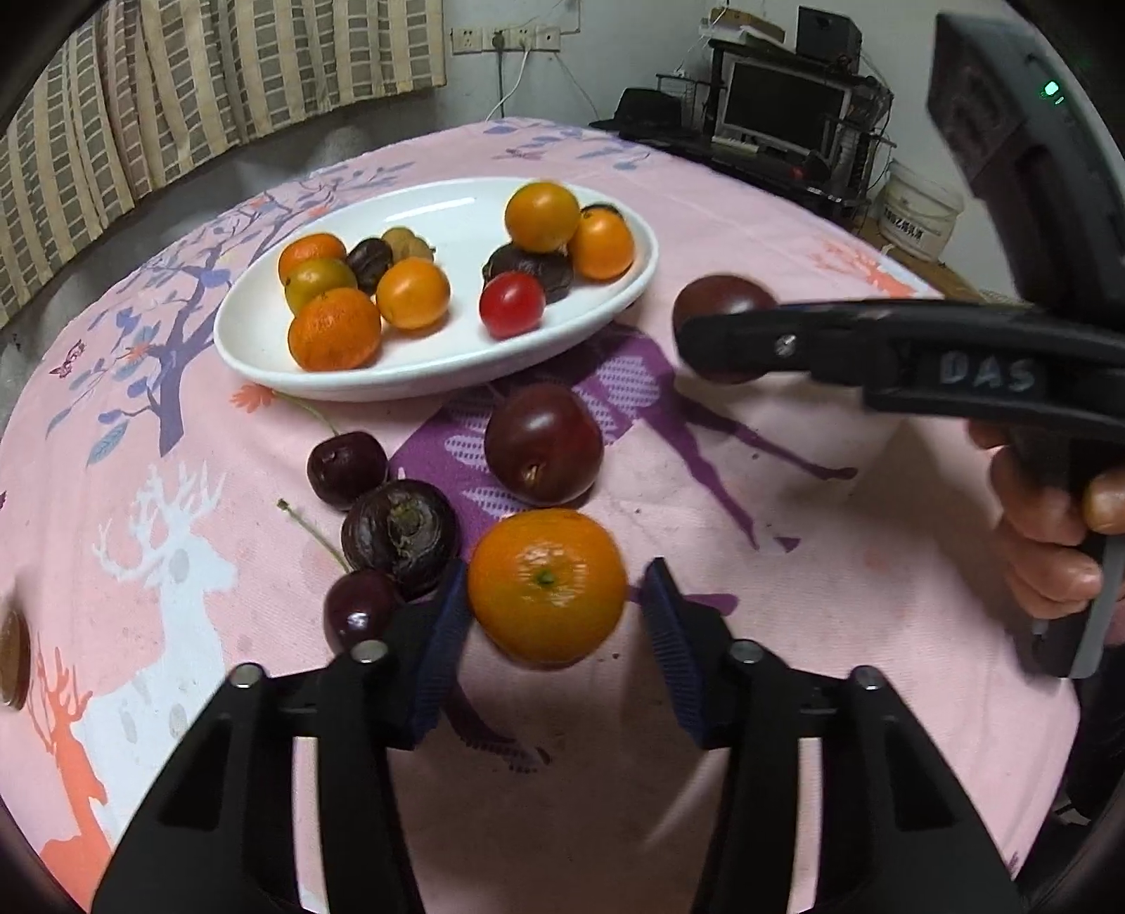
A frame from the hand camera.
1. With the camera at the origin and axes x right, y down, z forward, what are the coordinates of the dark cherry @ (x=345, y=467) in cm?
(-7.1, 0.2, 13.3)
